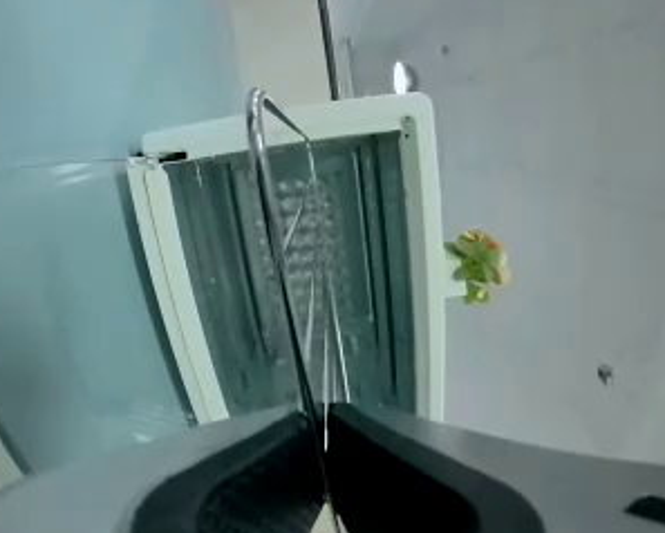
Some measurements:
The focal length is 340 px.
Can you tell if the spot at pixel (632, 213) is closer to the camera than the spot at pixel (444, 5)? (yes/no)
yes

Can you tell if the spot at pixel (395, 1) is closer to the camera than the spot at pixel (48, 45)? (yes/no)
no

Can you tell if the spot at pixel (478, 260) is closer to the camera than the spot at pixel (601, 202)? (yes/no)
yes

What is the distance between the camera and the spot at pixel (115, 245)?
roughly 0.25 m

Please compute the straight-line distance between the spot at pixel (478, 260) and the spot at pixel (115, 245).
roughly 0.41 m

